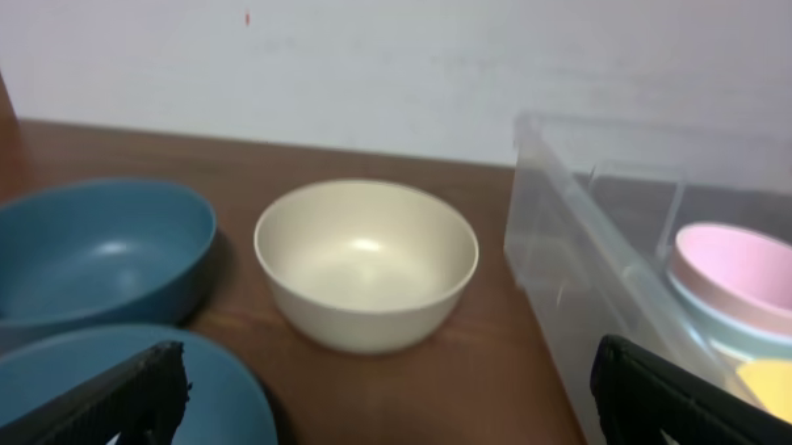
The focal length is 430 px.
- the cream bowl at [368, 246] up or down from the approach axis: down
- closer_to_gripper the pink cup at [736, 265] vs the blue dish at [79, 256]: the pink cup
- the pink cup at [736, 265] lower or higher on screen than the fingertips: higher
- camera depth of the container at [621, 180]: 414 millimetres
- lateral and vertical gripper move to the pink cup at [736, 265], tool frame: right 207 millimetres, down 66 millimetres
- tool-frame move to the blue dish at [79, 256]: left 255 millimetres, down 121 millimetres, forward 231 millimetres
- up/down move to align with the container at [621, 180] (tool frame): down 85 millimetres
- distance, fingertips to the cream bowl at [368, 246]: 306 millimetres
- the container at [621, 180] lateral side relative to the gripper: right
